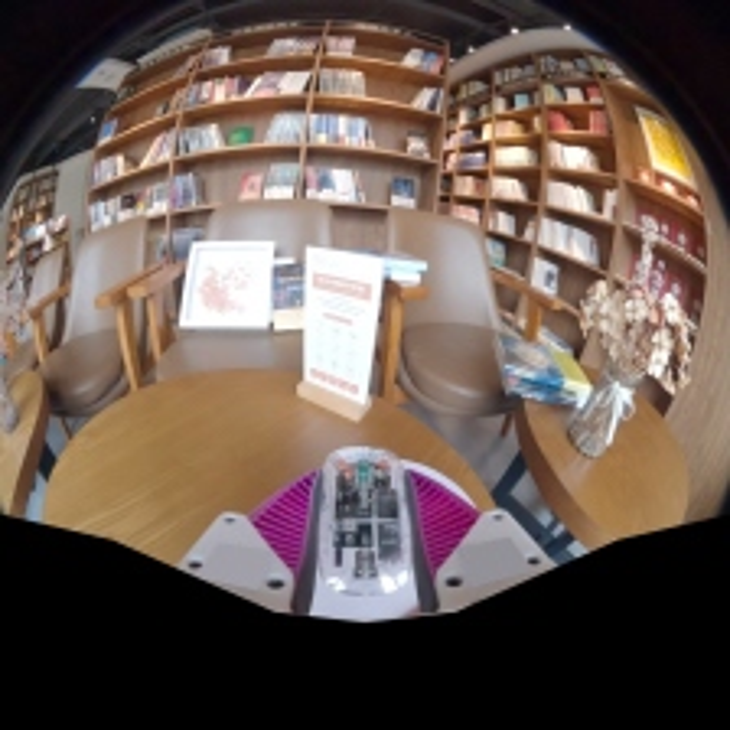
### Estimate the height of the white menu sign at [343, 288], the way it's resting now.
0.211 meters.

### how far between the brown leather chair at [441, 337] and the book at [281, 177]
1.380 meters.

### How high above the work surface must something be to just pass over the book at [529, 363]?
0.051 meters.

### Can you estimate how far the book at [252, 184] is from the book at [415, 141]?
1.145 meters.

